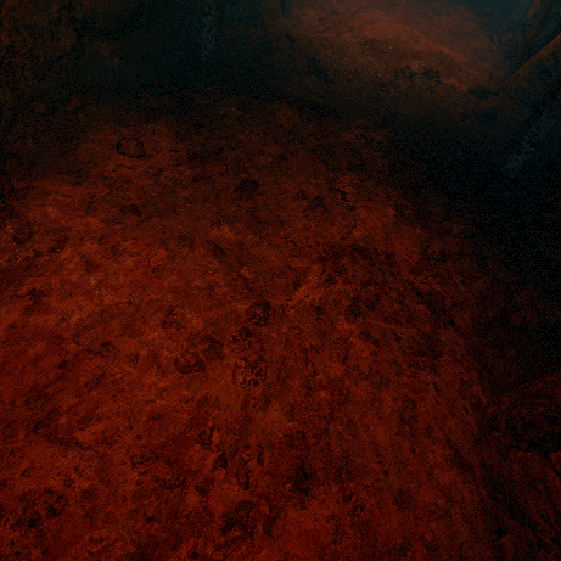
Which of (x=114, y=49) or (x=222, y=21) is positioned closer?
(x=114, y=49)

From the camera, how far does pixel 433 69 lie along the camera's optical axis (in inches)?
248

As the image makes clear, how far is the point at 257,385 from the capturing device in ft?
8.41

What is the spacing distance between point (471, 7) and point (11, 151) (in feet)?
33.0

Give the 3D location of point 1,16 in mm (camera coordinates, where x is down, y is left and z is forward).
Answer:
(-2215, 2339, 3218)

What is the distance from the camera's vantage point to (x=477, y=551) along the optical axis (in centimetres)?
219

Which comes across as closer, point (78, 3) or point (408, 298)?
point (408, 298)

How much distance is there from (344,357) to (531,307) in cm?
179

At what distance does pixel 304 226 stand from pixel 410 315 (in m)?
1.19

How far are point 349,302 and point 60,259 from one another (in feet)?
7.39

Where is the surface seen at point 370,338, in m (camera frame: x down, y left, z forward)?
(0.44, -0.68, 2.96)

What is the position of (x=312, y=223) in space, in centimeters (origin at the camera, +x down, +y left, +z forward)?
(-52, -29, 355)

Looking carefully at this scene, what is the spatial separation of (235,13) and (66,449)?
22.2 feet

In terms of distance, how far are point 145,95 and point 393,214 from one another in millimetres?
3017

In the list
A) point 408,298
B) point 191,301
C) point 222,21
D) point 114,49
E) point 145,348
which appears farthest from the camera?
point 222,21

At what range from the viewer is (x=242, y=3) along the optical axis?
6.28 metres

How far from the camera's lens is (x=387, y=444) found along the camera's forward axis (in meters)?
2.47

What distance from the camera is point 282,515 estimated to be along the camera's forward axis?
2.18 meters

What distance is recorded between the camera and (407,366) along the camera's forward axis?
2826 mm

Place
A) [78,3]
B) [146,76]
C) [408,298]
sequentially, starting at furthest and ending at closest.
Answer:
[146,76] > [78,3] > [408,298]

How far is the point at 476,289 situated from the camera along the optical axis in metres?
3.51

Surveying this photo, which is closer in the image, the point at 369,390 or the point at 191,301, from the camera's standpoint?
the point at 369,390

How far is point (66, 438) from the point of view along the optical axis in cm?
220
